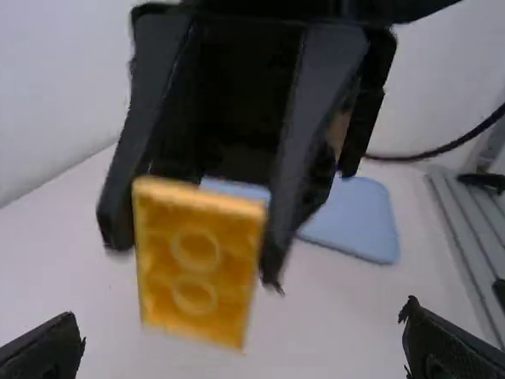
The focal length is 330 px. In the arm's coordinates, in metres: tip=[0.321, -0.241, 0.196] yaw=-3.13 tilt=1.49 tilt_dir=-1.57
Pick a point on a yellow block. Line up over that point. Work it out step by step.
Yellow block: at (197, 268)
Going straight down, the gripper lands at: (241, 327)
Offset right in the image ≈ -0.013 m
Offset up in the image ≈ -0.006 m, after correcting for the viewing angle (in raw pixels, the point is above the landing spot)
Image right, in the arm's axes = (cos(yaw), sin(yaw)) = (cos(-3.13), sin(-3.13)) = (-1.000, -0.012)
Image up, in the arm's axes = (-sin(yaw), cos(yaw)) = (0.012, -1.000)
Move = offset right × image right + offset up × image up = -0.013 × (-1.000, -0.012) + (-0.006) × (0.012, -1.000) = (0.013, 0.006) m
Goal = tip + move = (0.321, -0.241) + (0.013, 0.006) = (0.334, -0.235) m
Distance to move = √(0.013² + 0.006²) = 0.014 m
Lined up already (within 0.02 m)? 0.014 < 0.02, so yes
